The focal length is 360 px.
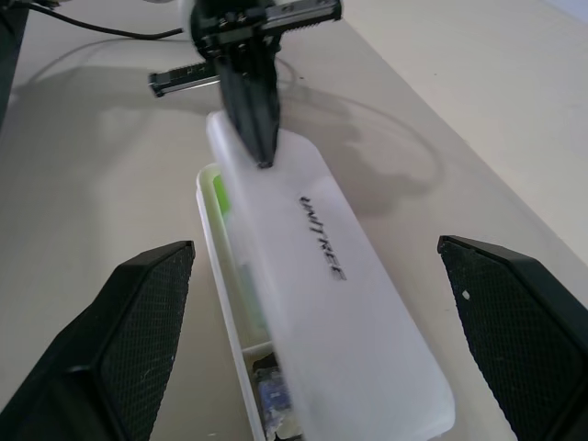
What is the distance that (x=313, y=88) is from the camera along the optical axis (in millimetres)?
353

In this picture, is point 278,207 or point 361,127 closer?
point 278,207

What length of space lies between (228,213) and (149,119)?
14.0cm

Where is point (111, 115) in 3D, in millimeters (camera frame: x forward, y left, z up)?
(311, 153, 90)

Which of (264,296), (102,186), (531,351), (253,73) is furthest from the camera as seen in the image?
(102,186)

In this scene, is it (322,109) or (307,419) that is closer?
(307,419)

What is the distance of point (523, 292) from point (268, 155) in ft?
0.46

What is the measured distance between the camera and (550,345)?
0.200ft

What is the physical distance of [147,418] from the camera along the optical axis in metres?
0.07

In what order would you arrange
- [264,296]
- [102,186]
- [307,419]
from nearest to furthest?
[307,419]
[264,296]
[102,186]

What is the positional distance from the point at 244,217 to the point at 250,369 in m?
0.08

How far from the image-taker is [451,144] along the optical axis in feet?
1.03

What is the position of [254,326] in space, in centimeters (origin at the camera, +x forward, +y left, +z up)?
(19.5, 1.8, -5.8)

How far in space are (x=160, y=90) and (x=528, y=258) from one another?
21.4 centimetres

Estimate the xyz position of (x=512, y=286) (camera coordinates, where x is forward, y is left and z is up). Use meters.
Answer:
(0.071, -0.044, -0.013)

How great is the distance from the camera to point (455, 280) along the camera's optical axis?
0.10 metres

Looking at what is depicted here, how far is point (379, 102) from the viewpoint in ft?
1.14

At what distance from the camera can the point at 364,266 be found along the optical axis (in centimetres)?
17.2

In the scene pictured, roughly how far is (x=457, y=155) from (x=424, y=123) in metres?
0.05

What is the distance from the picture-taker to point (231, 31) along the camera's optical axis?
0.611ft

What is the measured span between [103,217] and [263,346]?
144 millimetres

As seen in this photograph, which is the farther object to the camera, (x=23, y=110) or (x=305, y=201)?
(x=23, y=110)

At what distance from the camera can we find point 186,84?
0.723 ft
